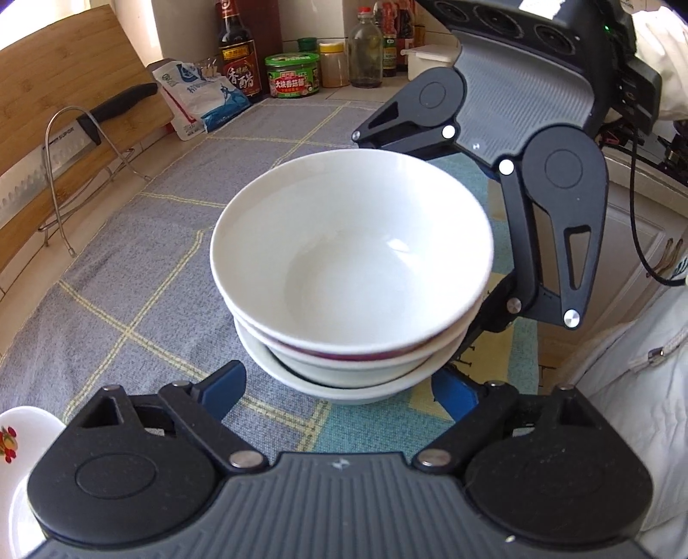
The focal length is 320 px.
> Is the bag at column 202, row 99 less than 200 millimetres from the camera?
No.
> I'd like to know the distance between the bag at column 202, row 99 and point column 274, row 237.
Approx. 438 millimetres.
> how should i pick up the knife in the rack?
by its black handle, keeping clear of the blade
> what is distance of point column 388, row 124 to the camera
Approx. 177 millimetres.
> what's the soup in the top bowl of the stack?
there's no soup in it, the top bowl is empty.
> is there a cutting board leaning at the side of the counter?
yes, a wooden cutting board is propped up on the left.
